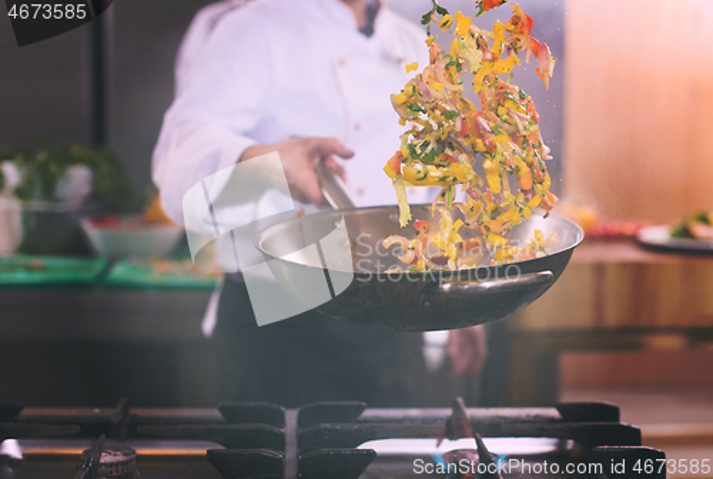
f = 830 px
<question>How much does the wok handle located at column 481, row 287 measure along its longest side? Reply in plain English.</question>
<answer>I make the wok handle located at column 481, row 287 about 5.0 inches.</answer>
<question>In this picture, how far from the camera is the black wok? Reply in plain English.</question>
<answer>The camera is 31.7 inches from the black wok.</answer>
